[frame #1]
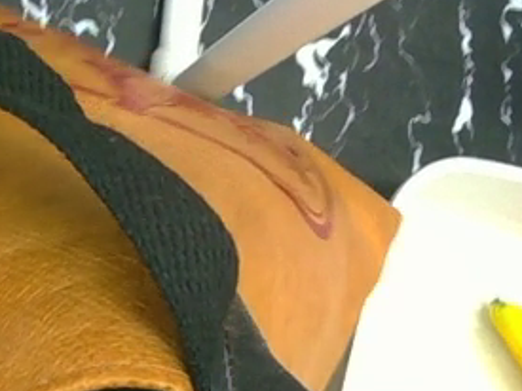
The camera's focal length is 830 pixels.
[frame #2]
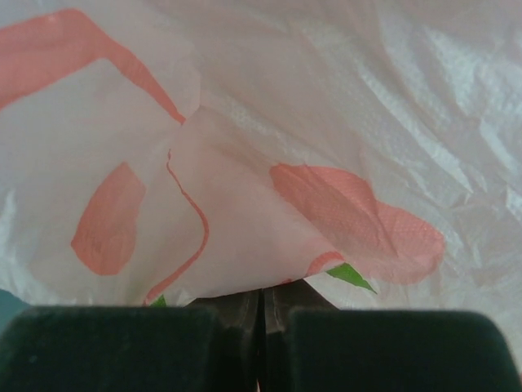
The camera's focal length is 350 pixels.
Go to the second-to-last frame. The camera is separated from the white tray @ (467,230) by 59.7 cm.
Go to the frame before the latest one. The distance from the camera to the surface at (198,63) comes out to 43.8 cm.
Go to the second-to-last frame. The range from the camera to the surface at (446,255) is 59.4 cm.
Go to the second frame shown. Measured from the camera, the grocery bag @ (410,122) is 23.3 cm away.
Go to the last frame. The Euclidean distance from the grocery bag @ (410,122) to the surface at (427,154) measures 2.5 cm.
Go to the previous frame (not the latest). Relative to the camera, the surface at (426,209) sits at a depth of 55.9 cm.
